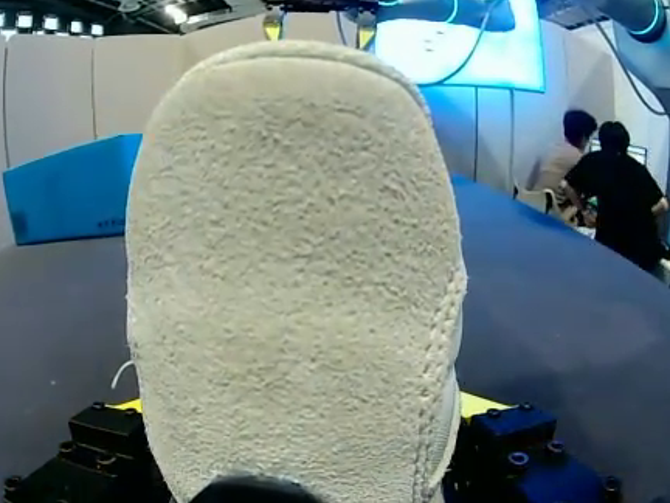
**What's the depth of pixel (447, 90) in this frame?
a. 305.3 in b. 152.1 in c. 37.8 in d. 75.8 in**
d

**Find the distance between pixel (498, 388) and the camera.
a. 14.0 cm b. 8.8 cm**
a

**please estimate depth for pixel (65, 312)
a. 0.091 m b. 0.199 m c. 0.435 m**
b

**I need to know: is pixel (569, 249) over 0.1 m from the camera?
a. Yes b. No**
a

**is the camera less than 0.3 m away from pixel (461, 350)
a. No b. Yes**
b

